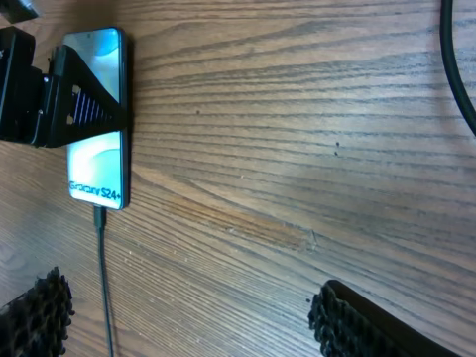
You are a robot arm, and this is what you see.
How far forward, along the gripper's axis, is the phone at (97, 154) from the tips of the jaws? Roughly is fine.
20 cm
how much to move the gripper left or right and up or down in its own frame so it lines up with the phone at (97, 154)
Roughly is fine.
Left by 10 cm, then down by 3 cm
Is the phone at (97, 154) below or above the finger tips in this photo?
Above
